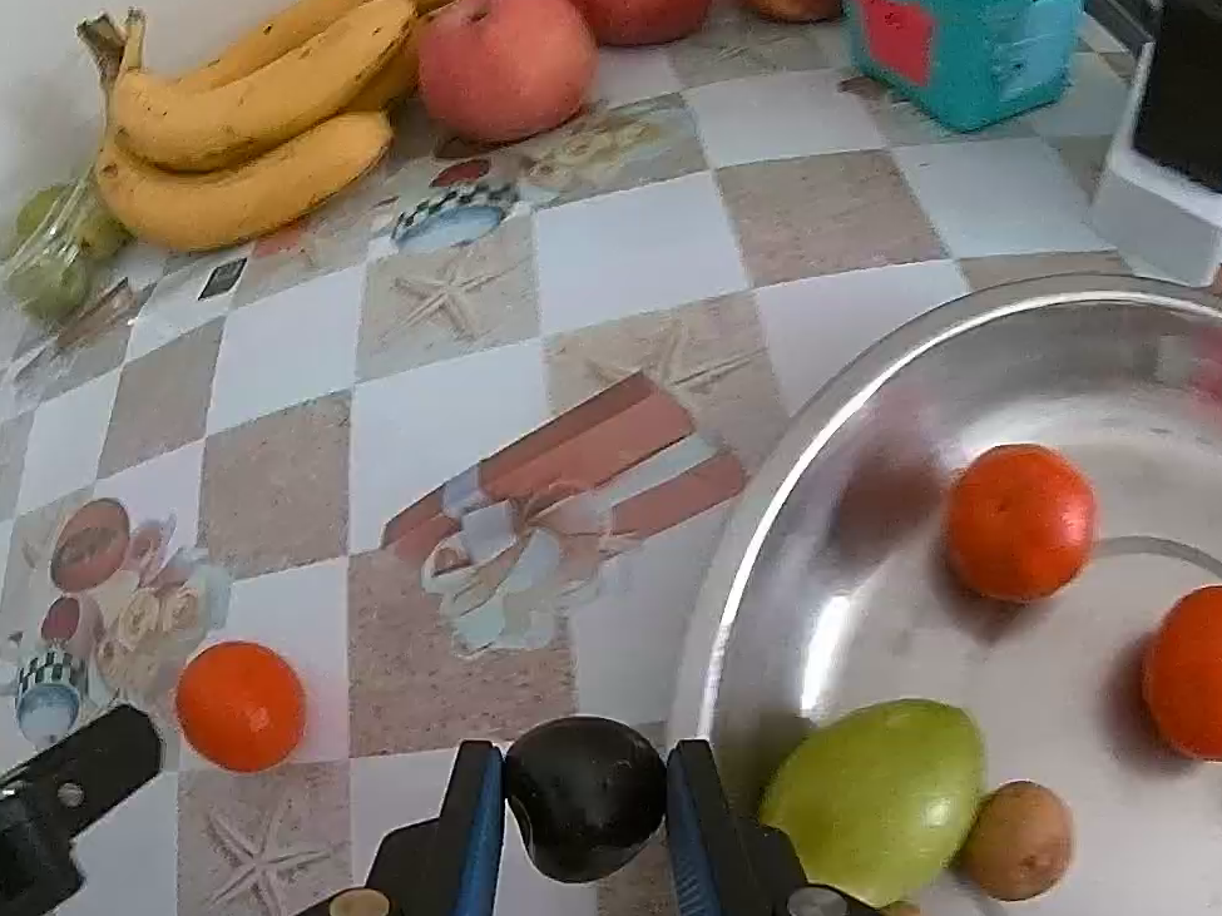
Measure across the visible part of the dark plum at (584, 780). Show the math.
True size: about 2.6 cm
Edge pixels: (560, 719), (620, 869)
Apparent size = sqrt((620 - 560)^2 + (869 - 719)^2) = 162 px
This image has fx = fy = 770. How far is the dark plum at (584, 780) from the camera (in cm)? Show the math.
Depth = focal length * true size / apparent size = 770 * 2.6 / 162 = 12.4 cm
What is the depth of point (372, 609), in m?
0.216
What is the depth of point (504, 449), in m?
0.222
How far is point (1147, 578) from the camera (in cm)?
15.7
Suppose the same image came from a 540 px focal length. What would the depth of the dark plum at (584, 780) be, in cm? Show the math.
Depth = focal length * true size / apparent size = 540 * 2.6 / 162 = 8.7 cm
